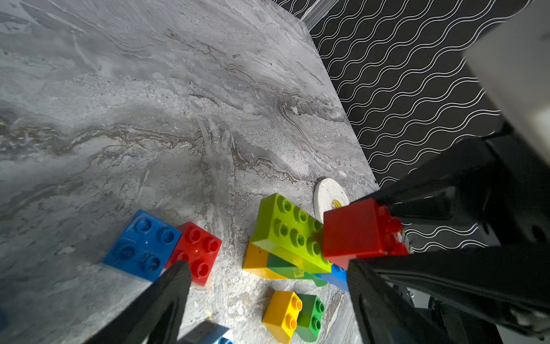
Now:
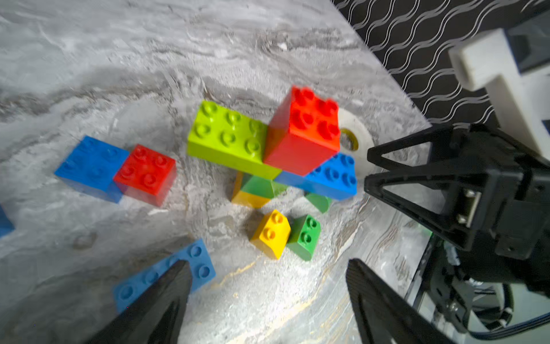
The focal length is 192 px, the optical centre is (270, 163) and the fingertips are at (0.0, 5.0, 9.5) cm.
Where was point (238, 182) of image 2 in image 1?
[261, 257]
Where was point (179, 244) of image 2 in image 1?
[200, 331]
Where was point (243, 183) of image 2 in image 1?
[268, 261]
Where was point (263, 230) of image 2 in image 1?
[285, 317]
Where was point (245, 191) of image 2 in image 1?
[268, 268]
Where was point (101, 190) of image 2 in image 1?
[146, 279]
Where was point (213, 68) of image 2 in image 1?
[241, 123]
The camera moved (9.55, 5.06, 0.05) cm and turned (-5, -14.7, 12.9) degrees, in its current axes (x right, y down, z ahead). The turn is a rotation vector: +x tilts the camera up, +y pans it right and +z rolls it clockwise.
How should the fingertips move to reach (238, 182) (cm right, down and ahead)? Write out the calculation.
Match in image 1: (261, 257)
Lens distortion: small
With the camera's turn undone = (261, 257) rotated by (5, 14.7, -12.9) degrees = (329, 234)
Shift in x = 329 - 238 = 91 px
Pixels from centre = 329 - 270 = 59 px
Depth = (focal length × move right - pixels from centre × move ahead) / shift = (192 × 9.55 - 59 × 0.05) / 91 = (1833.6 - 2.95) / 91 = 1830.65 / 91 = 20.1 cm
Right of the camera = (x - centre x) × depth / focal length = (238 - 270) × 20.1 / 192 = -3.4 cm
Down from the camera = (y - centre y) × depth / focal length = (182 - 163) × 20.1 / 192 = 2.0 cm
Offset = (right, down, depth) - fingertips = (-3.4, 2.0, 20.1) - (0.0, 5.0, 9.5) = (-3.4, -3.0, 10.6) cm
Is that point where the fingertips would close? no
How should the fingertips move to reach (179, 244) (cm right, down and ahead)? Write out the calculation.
Match in image 1: (200, 331)
Lens distortion: small
With the camera's turn undone = (200, 331) rotated by (5, 14.7, -12.9) degrees = (287, 304)
Shift in x = 287 - 179 = 108 px
Pixels from centre = 287 - 270 = 17 px
Depth = (focal length × move right - pixels from centre × move ahead) / shift = (192 × 9.55 - 17 × 0.05) / 108 = (1833.6 - 0.85) / 108 = 1832.75 / 108 = 17.0 cm
Right of the camera ≈ -8.0 cm
Down from the camera ≈ 6.7 cm
Offset = (right, down, depth) - fingertips = (-8.0, 6.7, 17.0) - (0.0, 5.0, 9.5) = (-8.0, 1.7, 7.5) cm
Is that point where the fingertips would close? no
